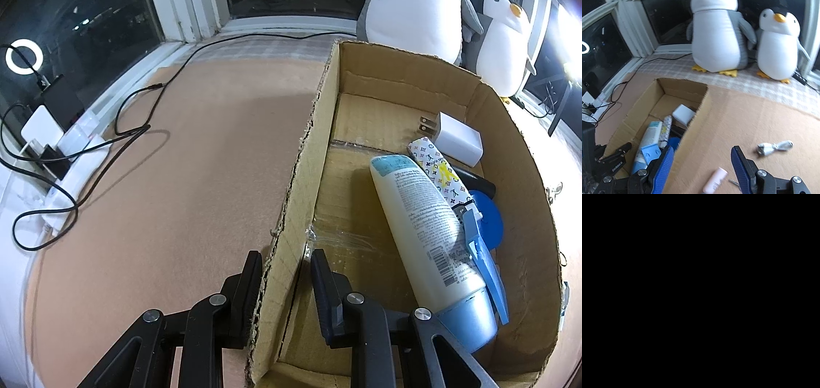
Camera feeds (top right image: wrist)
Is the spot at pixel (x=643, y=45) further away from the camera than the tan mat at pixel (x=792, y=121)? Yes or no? yes
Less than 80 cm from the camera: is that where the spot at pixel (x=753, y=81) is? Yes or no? yes
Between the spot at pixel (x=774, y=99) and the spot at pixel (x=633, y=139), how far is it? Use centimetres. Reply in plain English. The distance separating the spot at pixel (x=633, y=139) and the spot at pixel (x=774, y=99) is roughly 38.4 cm.
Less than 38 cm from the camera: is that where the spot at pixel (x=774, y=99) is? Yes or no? yes
